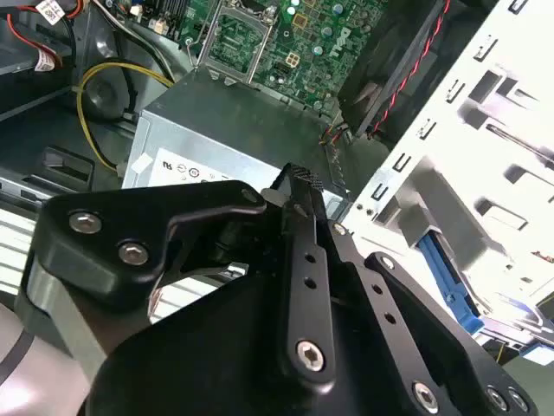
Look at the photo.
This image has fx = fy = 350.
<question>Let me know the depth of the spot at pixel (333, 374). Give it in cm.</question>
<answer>6.2</answer>
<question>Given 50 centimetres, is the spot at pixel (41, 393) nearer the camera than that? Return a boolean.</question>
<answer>True</answer>
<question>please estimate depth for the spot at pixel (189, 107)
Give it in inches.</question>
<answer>9.0</answer>
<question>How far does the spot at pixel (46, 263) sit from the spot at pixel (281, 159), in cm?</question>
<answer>17.4</answer>
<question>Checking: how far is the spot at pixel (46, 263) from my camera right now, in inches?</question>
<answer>2.7</answer>
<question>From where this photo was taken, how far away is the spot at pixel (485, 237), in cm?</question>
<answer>27.2</answer>
